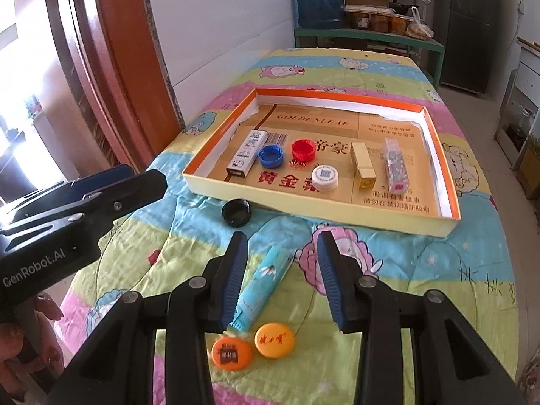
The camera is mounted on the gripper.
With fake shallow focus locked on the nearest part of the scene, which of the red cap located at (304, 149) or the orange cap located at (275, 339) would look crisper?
the orange cap
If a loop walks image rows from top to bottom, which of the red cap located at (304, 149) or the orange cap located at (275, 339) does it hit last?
the orange cap
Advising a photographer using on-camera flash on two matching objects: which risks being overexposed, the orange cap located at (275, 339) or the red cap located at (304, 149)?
the orange cap
